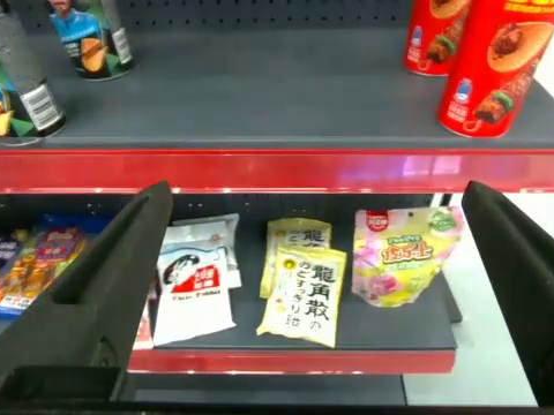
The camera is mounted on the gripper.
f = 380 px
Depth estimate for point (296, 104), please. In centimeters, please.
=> 39.3
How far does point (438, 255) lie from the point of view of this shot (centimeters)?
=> 63.2
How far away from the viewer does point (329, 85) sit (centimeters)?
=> 42.3
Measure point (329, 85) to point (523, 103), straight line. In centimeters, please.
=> 19.7
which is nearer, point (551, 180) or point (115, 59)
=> point (551, 180)
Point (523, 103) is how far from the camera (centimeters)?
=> 37.6
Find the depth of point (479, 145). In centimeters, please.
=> 33.2
